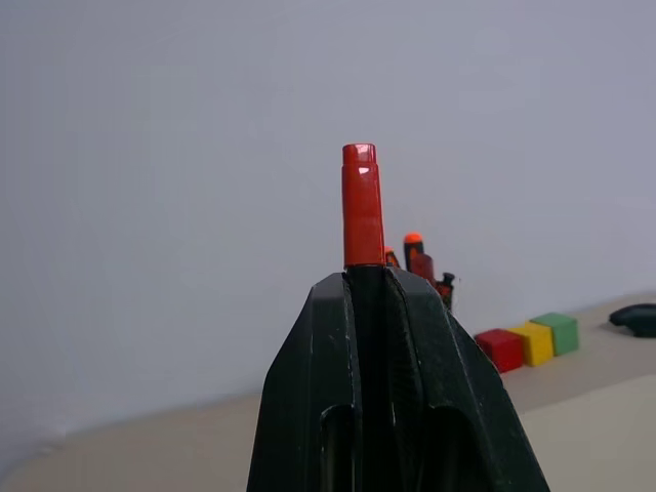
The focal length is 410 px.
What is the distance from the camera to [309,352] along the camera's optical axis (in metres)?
0.067

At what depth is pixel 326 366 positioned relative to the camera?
0.063 meters

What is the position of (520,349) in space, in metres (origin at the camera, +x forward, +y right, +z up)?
(0.522, 0.250, -0.132)

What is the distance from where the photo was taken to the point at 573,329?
0.530m

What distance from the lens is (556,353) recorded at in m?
0.525

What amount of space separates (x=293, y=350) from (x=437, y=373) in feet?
0.079

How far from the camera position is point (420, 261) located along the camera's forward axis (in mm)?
428

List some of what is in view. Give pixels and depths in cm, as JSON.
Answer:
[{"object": "marker", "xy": [361, 206], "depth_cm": 10.2}]

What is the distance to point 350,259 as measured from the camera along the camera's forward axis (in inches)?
3.86

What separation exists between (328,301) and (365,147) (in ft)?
0.154

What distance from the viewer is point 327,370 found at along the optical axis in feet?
0.205

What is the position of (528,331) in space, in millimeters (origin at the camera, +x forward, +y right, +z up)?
(527, 263, -110)

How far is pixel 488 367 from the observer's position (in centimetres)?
6.5
